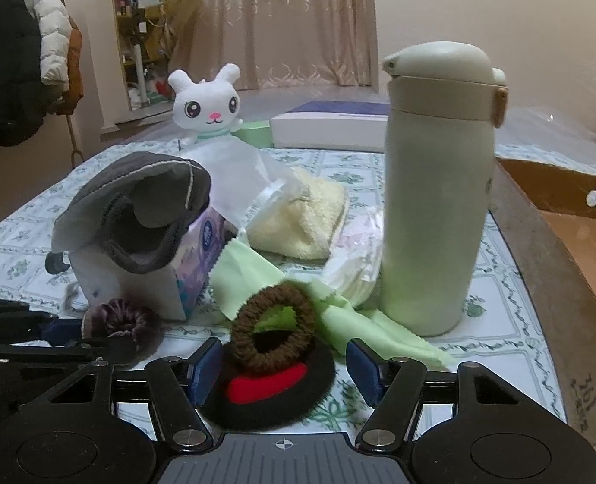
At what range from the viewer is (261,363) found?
16.7 centimetres

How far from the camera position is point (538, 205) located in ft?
1.088

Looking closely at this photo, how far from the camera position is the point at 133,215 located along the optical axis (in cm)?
17.0

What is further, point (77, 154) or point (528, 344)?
point (77, 154)

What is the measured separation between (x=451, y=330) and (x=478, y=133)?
0.132 m

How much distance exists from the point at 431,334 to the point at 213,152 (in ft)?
0.812

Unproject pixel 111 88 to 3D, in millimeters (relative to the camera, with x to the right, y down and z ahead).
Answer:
(-1037, -898, 1457)

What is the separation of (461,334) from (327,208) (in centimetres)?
17.2

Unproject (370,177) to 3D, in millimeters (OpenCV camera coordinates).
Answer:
(102, -91, 441)

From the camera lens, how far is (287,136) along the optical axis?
0.580 m

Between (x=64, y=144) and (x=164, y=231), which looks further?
(x=64, y=144)

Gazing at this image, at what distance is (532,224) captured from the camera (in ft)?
0.716

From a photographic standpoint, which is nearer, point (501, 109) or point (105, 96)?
point (501, 109)

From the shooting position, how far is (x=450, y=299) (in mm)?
187

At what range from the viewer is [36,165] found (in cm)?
109.2

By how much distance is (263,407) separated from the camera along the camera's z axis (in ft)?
0.505

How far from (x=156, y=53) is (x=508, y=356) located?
2.372 meters

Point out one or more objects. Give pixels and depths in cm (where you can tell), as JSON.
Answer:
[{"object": "tissue box", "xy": [133, 284], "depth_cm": 20.8}, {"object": "brown hair tie", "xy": [271, 331]}]
